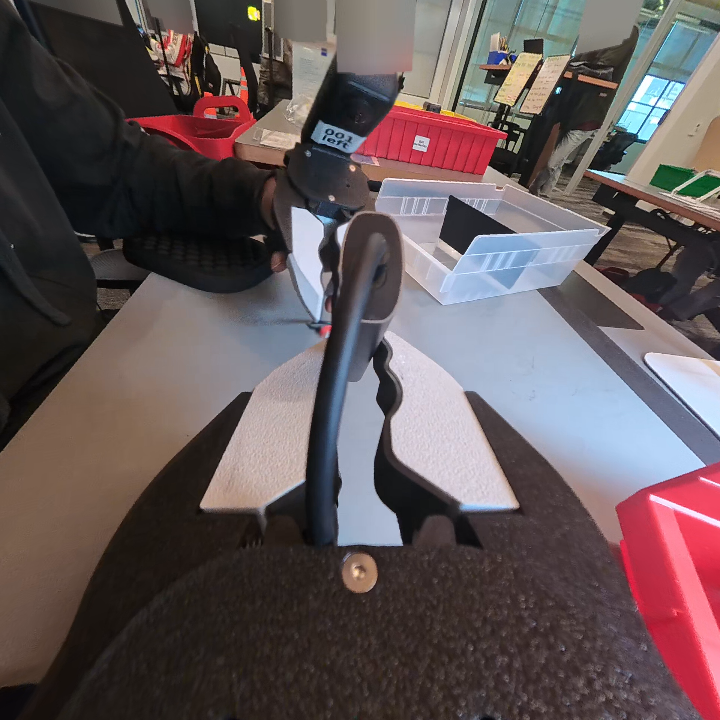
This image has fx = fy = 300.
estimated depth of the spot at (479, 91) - 450 cm
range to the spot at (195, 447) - 8 cm
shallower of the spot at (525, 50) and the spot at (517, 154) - the spot at (525, 50)
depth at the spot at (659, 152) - 370 cm
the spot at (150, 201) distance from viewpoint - 37 cm
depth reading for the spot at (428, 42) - 490 cm
